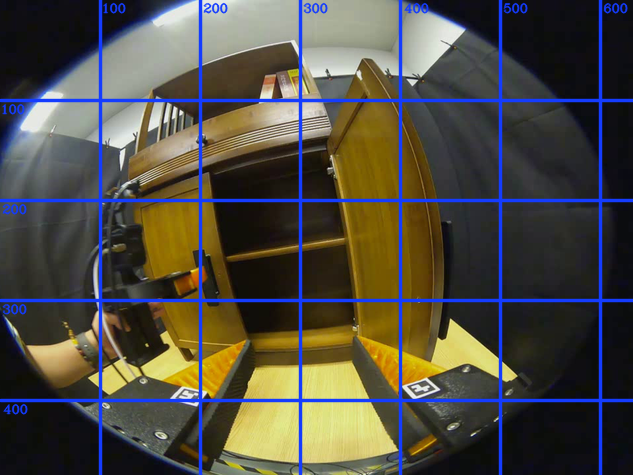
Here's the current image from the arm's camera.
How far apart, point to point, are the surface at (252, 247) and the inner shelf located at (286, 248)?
Straight-line distance, the surface at (252, 247) to the inner shelf located at (286, 248): 0.143 meters.
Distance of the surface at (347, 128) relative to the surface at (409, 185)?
Measured point to point, the surface at (409, 185) and the surface at (347, 128) are 0.163 meters apart.
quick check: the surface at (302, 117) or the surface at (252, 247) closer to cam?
Between the surface at (302, 117) and the surface at (252, 247), the one that comes first in depth is the surface at (302, 117).
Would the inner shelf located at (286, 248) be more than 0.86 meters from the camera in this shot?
Nope
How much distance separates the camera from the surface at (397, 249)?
The surface at (397, 249) sits 0.190 meters from the camera.
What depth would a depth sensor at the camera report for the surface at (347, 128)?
In camera coordinates, the surface at (347, 128) has a depth of 0.250 meters.
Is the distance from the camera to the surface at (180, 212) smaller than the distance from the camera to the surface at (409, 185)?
Nope
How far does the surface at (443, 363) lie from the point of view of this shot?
From where the picture was taken, the surface at (443, 363) is about 0.368 meters away.
